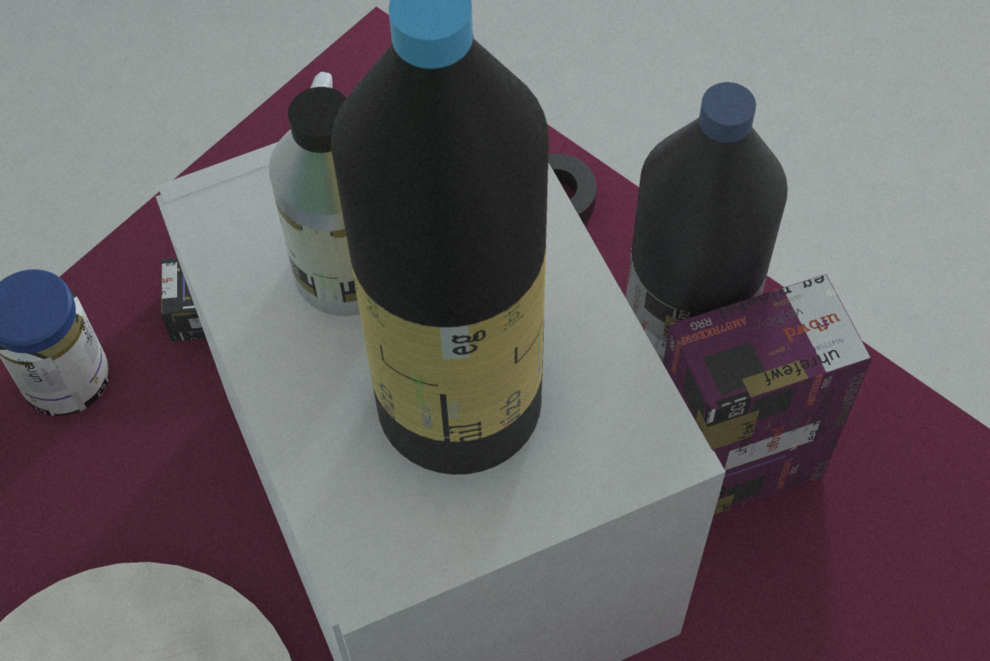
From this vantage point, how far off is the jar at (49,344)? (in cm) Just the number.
104.0
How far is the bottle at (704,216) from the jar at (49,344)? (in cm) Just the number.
44.6
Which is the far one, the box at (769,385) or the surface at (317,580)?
box at (769,385)
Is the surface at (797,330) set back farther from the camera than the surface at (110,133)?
No.
